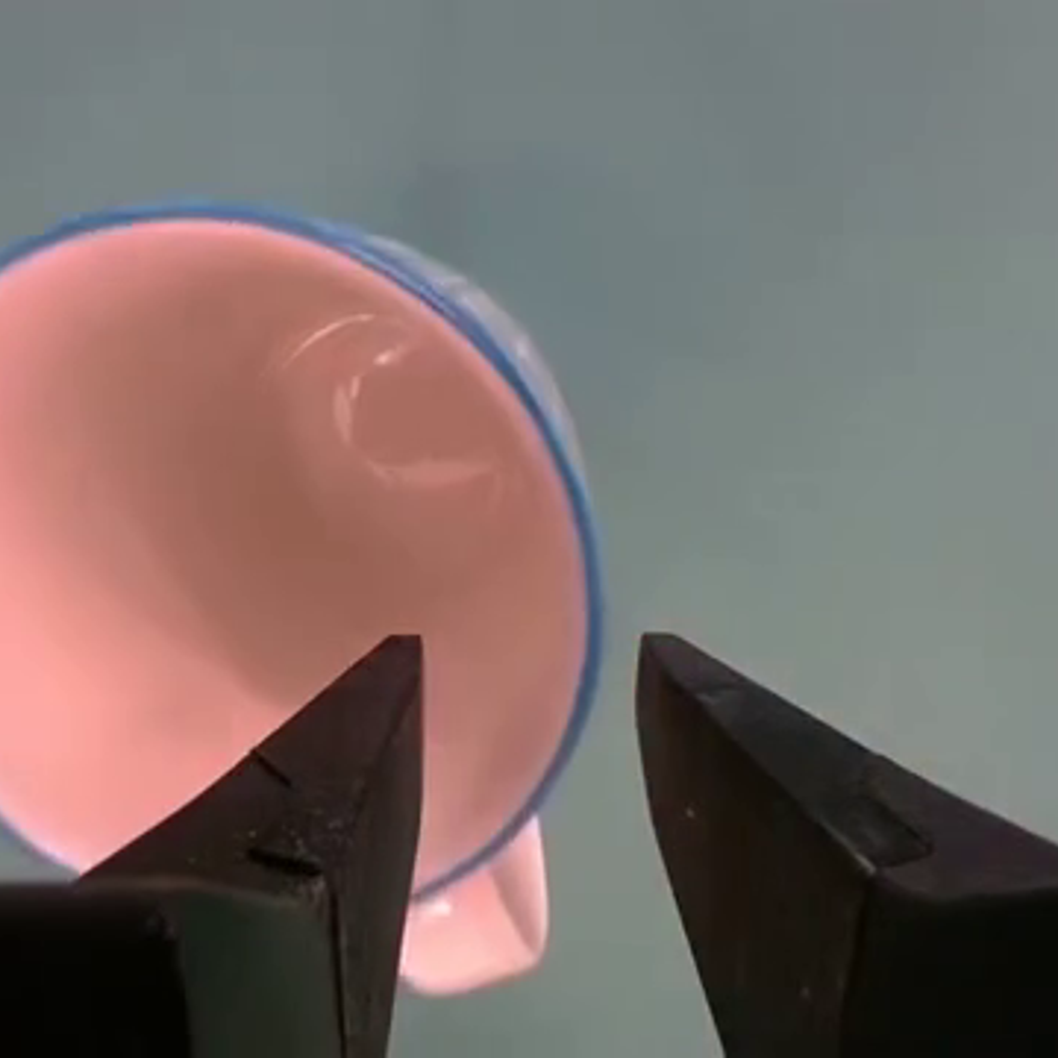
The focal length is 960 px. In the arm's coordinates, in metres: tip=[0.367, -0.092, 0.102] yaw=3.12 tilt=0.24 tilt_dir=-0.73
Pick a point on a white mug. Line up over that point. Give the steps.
White mug: pixel (218, 530)
Spot straight below the gripper: (601, 523)
Offset right in the image ≈ -0.055 m
Offset up in the image ≈ 0.011 m
Image right, in the arm's axes = (cos(yaw), sin(yaw)) = (cos(3.12), sin(3.12)) = (-1.000, 0.022)
Image up, in the arm's axes = (-sin(yaw), cos(yaw)) = (-0.022, -1.000)
Move = offset right × image right + offset up × image up = -0.055 × (-1.000, 0.022) + 0.011 × (-0.022, -1.000) = (0.055, -0.012) m
New position = tip + move = (0.367, -0.092) + (0.055, -0.012) = (0.422, -0.104) m
Distance to move = √(0.055² + (-0.012)²) = 0.056 m
Lined up before the move (within 0.02 m)? 0.056 ≥ 0.02, so no
